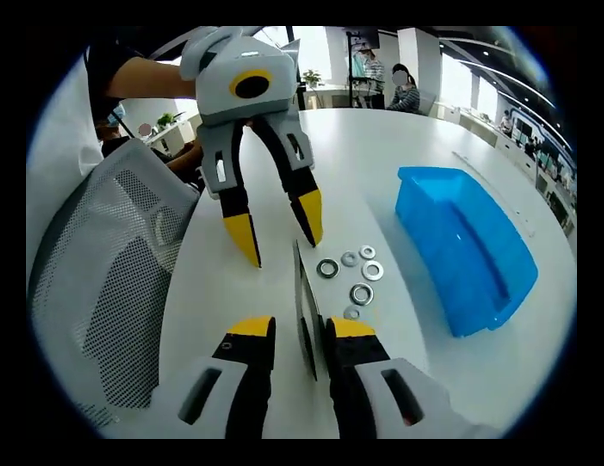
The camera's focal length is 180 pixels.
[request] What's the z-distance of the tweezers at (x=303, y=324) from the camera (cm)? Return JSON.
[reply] {"result_cm": 12.3}
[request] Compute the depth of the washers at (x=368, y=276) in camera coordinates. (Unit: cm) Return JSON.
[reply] {"result_cm": 14.1}
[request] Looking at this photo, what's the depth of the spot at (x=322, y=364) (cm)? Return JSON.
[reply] {"result_cm": 10.2}
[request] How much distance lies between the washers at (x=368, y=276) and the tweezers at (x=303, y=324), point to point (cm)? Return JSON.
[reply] {"result_cm": 6.5}
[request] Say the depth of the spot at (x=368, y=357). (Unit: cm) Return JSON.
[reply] {"result_cm": 6.2}
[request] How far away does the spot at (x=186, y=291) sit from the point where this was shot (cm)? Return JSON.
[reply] {"result_cm": 14.7}
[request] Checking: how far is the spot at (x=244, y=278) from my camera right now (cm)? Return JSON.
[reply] {"result_cm": 15.3}
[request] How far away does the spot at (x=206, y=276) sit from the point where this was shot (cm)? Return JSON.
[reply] {"result_cm": 15.7}
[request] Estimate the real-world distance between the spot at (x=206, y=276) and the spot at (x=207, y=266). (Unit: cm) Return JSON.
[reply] {"result_cm": 1.2}
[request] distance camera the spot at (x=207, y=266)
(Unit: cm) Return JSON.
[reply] {"result_cm": 16.5}
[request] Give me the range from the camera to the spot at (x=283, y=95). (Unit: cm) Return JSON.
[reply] {"result_cm": 10.7}
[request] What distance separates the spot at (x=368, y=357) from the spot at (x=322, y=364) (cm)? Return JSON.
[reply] {"result_cm": 5.6}
